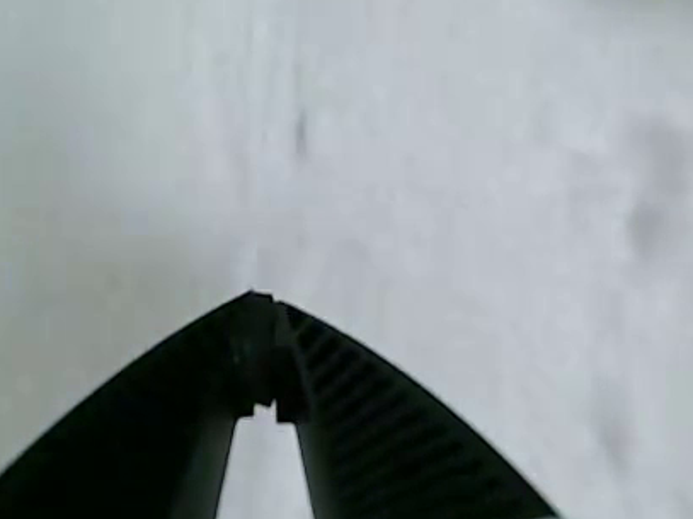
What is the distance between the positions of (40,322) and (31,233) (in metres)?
0.03

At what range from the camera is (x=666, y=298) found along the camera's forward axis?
183 millimetres

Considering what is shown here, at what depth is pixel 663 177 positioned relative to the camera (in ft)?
0.62

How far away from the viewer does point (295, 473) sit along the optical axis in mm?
194

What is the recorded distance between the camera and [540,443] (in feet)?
0.60

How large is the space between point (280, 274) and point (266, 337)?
7.8cm

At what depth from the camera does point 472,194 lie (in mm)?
198

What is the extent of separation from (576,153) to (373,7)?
2.74 inches

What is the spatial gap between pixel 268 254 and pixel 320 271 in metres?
0.02

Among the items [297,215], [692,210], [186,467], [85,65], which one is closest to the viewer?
[186,467]

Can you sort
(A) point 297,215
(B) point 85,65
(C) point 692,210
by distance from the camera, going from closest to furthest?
(C) point 692,210 → (A) point 297,215 → (B) point 85,65

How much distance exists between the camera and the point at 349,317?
0.20m

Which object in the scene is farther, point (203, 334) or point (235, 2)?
point (235, 2)

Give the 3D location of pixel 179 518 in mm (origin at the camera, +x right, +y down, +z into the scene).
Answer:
(-19, 29, 89)

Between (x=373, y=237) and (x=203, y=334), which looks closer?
(x=203, y=334)

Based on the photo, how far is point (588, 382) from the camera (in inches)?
7.23

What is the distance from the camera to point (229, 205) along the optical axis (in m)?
0.21

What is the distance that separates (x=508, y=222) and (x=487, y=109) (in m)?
0.03

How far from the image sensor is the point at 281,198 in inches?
8.22

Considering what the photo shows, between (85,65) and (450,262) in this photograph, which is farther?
(85,65)

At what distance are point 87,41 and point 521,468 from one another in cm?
17.5

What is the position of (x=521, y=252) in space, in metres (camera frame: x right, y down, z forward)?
(0.043, -0.002, 0.192)

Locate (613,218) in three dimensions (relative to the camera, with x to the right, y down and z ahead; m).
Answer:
(0.064, -0.010, 0.189)
